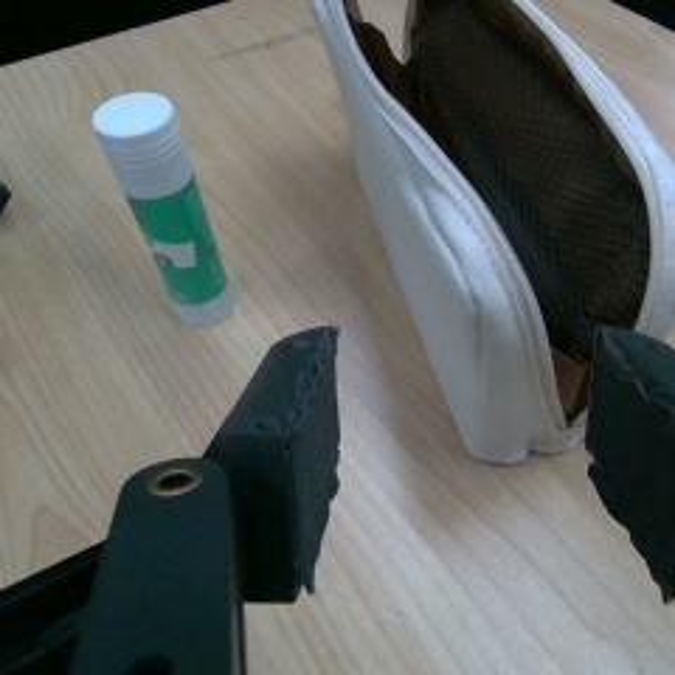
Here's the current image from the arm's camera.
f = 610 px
- After a horizontal flip (left swapped with right), which half of the image would the white pouch be in, left or right?
= left
- If the image were mistakenly rotated a full 360 degrees, which side of centre would the white pouch land on, left or right?
= right
